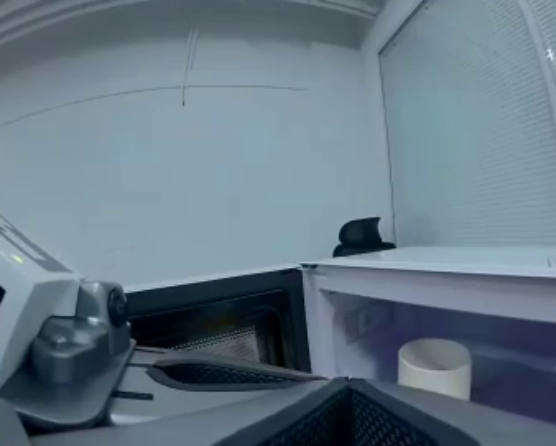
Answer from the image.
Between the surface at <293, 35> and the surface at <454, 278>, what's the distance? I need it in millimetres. 2485 millimetres
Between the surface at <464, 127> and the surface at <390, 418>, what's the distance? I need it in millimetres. 1317 millimetres
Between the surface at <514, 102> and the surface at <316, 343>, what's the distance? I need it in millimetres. 1122 millimetres
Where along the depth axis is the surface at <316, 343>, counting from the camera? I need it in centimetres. 29.3 centimetres
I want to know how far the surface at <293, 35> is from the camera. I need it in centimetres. 198.7 centimetres
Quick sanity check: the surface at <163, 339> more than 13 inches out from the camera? no
